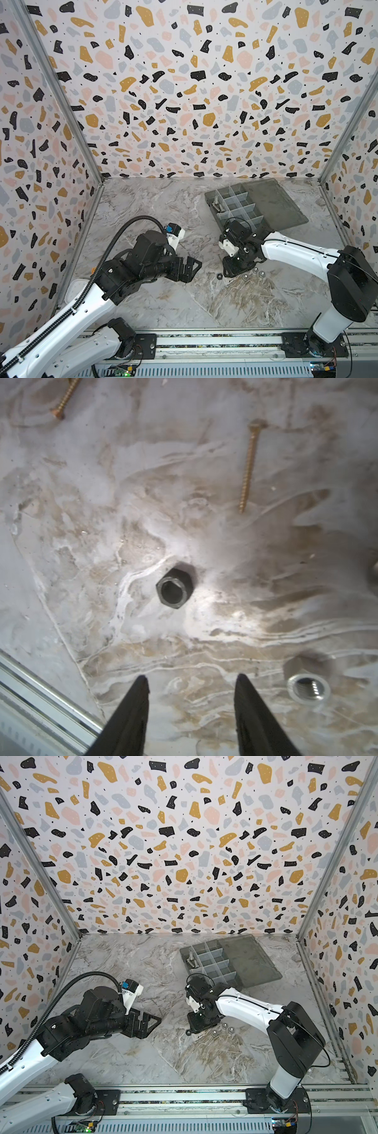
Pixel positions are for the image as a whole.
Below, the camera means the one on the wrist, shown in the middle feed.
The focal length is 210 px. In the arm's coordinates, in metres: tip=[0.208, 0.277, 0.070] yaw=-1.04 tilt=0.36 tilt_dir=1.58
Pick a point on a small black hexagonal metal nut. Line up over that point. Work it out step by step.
Small black hexagonal metal nut: at (174, 589)
Spot straight below the gripper: (214, 622)
Gap right in the image ≈ -0.024 m
Gap up in the image ≈ 0.024 m
Image right, in the arm's axes = (cos(yaw), sin(yaw)) = (cos(-1.04), sin(-1.04)) = (0.506, -0.862)
Image up, in the arm's axes = (-sin(yaw), cos(yaw)) = (0.862, 0.506)
Move = gap right × image right + gap up × image up = -0.024 × (0.506, -0.862) + 0.024 × (0.862, 0.506) = (0.009, 0.033) m
Goal = tip + move = (0.208, 0.277) + (0.009, 0.033) = (0.217, 0.310) m
Distance to move = √(0.009² + 0.033²) = 0.034 m
Lined up before the move (within 0.02 m)? 0.034 ≥ 0.02, so no
